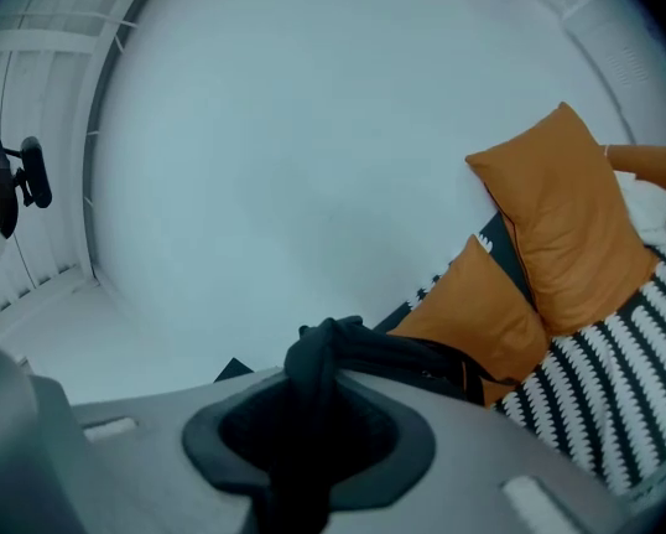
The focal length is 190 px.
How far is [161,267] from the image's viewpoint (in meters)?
0.826

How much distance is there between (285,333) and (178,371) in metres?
1.316

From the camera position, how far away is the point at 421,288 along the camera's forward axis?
2.060 ft

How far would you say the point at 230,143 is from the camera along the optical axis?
1.741 ft

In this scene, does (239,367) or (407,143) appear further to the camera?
(239,367)

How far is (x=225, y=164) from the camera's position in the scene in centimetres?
56.2

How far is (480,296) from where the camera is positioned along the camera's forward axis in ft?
1.319

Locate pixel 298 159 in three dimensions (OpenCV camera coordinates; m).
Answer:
(-0.100, -0.336, 0.531)

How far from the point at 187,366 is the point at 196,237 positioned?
1.315 m

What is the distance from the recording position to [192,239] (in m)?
0.711

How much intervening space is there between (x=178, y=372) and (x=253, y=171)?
1.762 m

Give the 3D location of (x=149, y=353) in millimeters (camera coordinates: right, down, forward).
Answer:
(-1601, 757, 1088)

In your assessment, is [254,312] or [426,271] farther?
[254,312]

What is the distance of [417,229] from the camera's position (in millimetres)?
558

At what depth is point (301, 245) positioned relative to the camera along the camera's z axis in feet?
2.112

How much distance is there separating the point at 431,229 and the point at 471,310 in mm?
263

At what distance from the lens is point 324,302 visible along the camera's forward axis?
722mm

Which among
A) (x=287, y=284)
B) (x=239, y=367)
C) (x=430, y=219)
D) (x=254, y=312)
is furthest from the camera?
(x=239, y=367)

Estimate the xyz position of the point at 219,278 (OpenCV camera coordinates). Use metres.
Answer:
(-0.521, 0.048, 0.767)

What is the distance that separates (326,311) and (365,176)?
50.9cm

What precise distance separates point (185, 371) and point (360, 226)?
184.7cm

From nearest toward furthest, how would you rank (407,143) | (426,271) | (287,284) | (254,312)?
(407,143) → (426,271) → (287,284) → (254,312)
